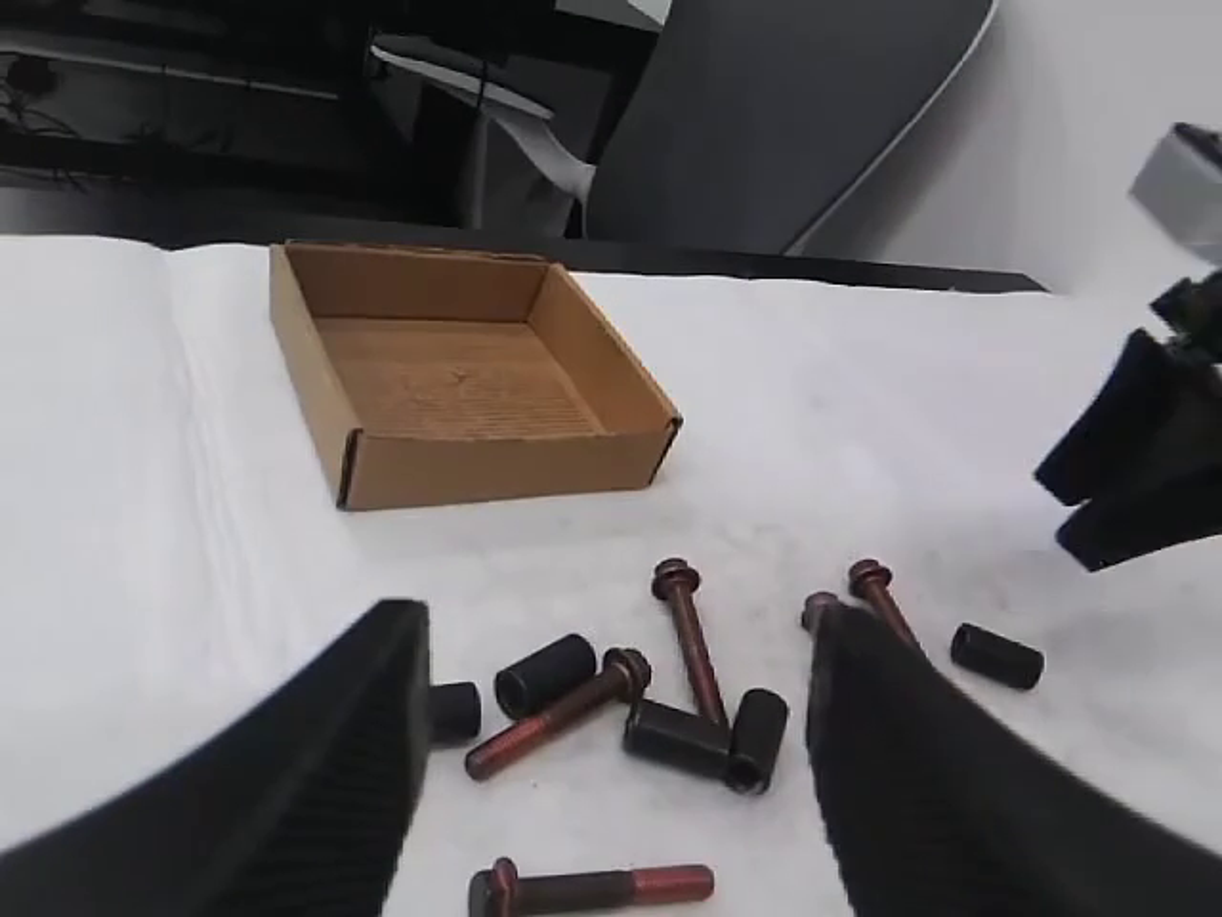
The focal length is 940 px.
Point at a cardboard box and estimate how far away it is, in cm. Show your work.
Position in the image: (461, 377)
Edge pixels: (293, 379), (634, 357)
Size in pixels = √((634 - 293)² + (379 - 357)²) = 342 px
True size ≈ 16.1 cm
Depth = focal length × true size / size in pixels = 940 × 16.1 / 342 = 44.3 cm
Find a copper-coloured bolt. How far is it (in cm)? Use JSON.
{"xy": [867, 574], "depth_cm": 42.5}
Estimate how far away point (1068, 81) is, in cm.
90.7
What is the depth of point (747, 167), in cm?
108.0
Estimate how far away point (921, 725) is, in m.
0.099
